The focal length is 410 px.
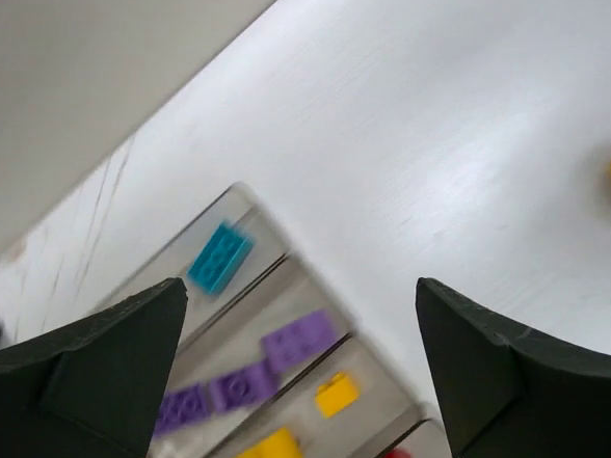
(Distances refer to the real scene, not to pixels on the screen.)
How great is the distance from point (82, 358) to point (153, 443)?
13.69 inches

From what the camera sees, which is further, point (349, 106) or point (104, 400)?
point (349, 106)

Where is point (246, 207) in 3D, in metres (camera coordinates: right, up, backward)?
(-0.058, 0.022, -0.407)

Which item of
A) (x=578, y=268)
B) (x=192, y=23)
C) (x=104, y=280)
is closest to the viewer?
(x=578, y=268)

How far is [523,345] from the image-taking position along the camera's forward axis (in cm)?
8.1

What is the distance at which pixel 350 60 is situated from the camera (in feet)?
1.354

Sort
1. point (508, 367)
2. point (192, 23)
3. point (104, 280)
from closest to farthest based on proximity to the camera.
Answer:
point (508, 367) → point (192, 23) → point (104, 280)

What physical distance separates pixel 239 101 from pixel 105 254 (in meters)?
0.217

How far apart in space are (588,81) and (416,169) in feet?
0.550

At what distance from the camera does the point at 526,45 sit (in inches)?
14.73

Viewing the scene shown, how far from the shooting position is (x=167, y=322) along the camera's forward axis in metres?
0.133

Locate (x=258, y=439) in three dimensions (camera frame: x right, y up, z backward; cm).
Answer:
(-4.3, -19.0, -36.0)

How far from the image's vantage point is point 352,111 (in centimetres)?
40.1

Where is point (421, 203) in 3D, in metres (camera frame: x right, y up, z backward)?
(0.106, 0.024, -0.369)

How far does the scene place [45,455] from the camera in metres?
0.074

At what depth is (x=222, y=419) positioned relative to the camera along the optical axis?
371 millimetres

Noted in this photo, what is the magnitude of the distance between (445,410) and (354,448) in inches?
10.35

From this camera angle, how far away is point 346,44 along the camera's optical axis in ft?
1.368

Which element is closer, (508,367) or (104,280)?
(508,367)

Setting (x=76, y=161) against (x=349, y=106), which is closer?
(x=349, y=106)

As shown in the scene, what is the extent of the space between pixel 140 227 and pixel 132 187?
0.047m

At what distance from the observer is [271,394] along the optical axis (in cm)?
34.7

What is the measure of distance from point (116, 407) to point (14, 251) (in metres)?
0.463
